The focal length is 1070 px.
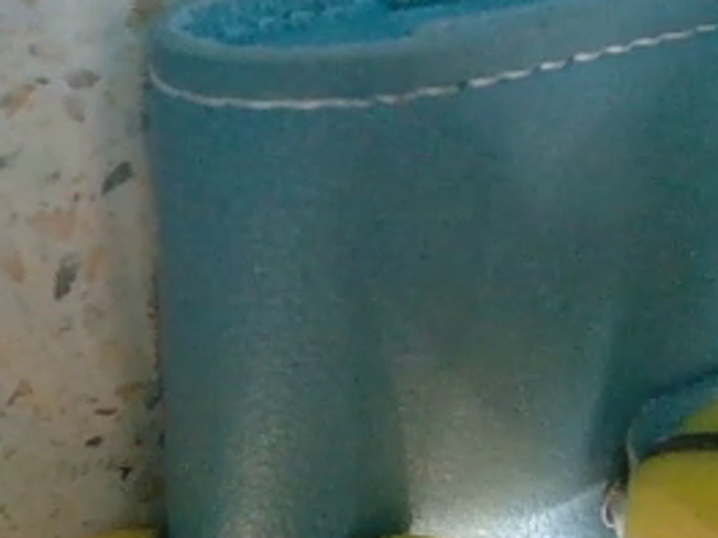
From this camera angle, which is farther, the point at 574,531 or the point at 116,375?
the point at 574,531

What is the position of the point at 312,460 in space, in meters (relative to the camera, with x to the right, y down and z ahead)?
(-0.004, 0.014, 0.081)

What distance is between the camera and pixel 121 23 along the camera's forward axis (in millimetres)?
69

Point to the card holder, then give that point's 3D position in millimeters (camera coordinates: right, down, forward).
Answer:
(530, 228), at (12, -3, 80)

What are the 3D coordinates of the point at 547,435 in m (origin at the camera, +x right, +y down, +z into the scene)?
(0.016, 0.014, 0.094)

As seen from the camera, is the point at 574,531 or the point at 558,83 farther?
the point at 574,531

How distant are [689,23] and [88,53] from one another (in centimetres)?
4.3

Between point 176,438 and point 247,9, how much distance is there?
33 millimetres

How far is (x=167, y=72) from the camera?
6.6 cm

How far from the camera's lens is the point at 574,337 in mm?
90

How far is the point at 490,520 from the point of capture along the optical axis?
96 millimetres

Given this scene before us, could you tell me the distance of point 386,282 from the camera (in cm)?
7.5

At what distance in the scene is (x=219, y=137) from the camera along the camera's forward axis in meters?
0.066

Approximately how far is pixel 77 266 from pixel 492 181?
0.099ft

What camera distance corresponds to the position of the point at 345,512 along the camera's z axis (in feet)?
0.282

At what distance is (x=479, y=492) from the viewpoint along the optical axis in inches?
3.67

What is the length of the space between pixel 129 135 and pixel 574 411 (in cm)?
4.6
